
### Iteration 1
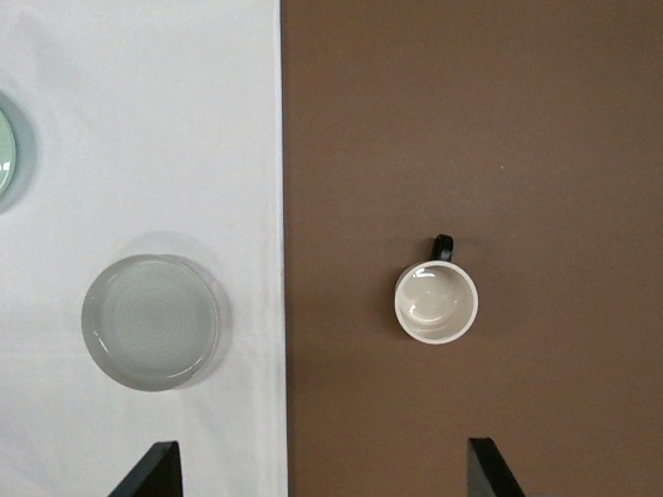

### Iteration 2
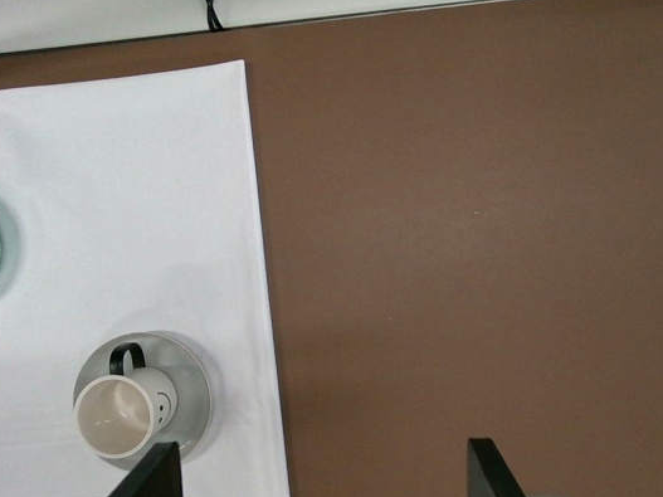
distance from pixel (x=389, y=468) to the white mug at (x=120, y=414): 354mm.
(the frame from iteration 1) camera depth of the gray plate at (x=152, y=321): 659mm.
